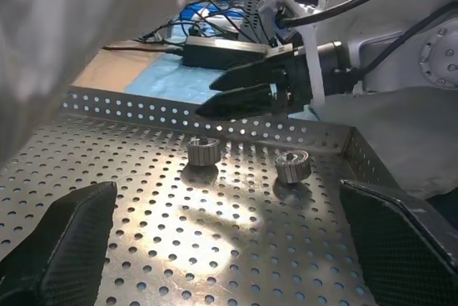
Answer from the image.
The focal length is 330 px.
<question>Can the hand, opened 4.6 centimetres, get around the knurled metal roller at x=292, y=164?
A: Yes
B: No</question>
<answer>A</answer>
